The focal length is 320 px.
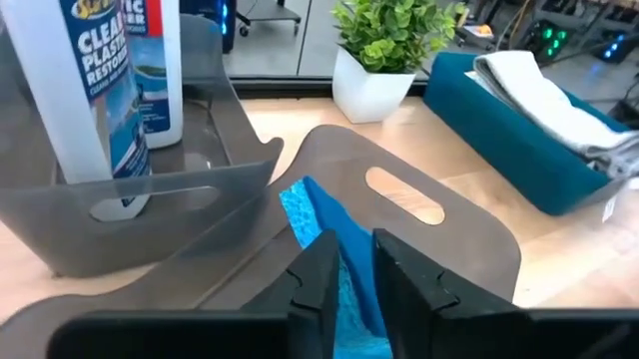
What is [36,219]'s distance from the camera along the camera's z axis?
140 millimetres

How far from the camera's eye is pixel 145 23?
0.200 metres

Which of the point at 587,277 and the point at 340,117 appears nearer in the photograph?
the point at 587,277

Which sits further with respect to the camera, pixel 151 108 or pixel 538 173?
pixel 538 173

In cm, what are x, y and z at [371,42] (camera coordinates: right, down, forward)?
(4.9, -13.7, 31.4)

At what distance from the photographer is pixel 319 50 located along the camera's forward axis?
2.737 m

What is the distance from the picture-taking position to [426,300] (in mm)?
61

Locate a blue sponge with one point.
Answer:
(312, 215)

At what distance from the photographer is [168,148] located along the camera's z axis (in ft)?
0.903

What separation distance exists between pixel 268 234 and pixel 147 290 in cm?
8.4

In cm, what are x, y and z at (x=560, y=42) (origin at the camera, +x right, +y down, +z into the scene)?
(294.2, -173.9, 394.4)

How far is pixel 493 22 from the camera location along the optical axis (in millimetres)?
4024

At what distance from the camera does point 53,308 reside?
0.170 meters

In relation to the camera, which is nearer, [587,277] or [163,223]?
[163,223]

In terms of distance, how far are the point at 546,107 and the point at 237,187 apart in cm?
36.4

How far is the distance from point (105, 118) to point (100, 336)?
6.45 inches

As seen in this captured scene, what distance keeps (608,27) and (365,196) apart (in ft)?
18.608

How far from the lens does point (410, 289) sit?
6.9 centimetres
